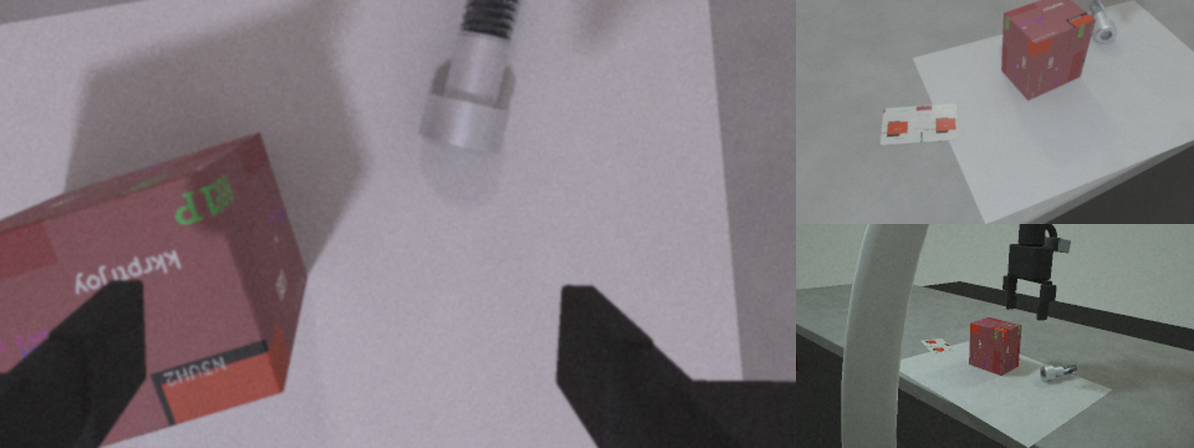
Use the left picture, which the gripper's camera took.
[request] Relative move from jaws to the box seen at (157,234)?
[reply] 1.9 in left; 0.4 in up; 1.4 in forward
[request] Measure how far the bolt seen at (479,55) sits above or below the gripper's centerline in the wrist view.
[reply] 2.2 in up
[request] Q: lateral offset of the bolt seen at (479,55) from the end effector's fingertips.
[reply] 1.7 in right
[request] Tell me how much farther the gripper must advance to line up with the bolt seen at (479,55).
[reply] 4.0 in
